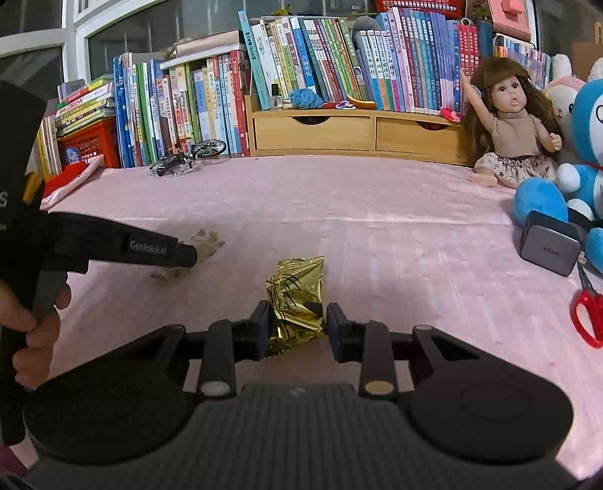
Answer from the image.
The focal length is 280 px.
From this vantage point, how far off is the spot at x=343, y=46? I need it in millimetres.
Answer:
485 millimetres
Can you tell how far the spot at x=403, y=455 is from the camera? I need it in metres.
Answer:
0.035 metres
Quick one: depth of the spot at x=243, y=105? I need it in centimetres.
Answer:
53.0 centimetres
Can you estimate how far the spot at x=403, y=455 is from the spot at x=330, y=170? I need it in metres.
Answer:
0.427 metres
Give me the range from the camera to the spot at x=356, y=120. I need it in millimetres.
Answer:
510 millimetres
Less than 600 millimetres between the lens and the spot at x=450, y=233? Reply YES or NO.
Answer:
YES
